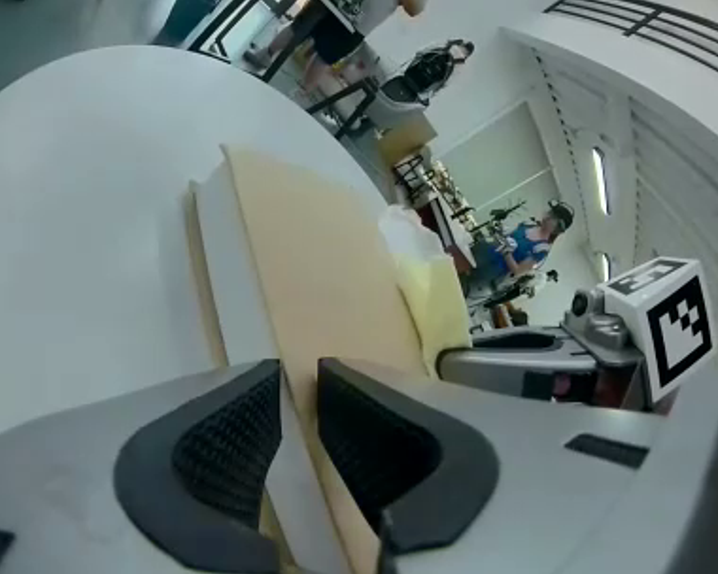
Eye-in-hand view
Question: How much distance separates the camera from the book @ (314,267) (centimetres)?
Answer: 14.8 centimetres or so.

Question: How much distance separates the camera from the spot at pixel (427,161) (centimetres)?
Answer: 430.5 centimetres or so.

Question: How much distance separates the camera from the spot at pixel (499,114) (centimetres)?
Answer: 385.0 centimetres or so.

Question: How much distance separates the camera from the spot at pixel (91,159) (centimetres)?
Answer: 9.5 centimetres or so.

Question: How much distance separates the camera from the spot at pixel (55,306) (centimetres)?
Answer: 7.5 centimetres or so.

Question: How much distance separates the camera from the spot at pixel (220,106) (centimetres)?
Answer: 19.4 centimetres or so.

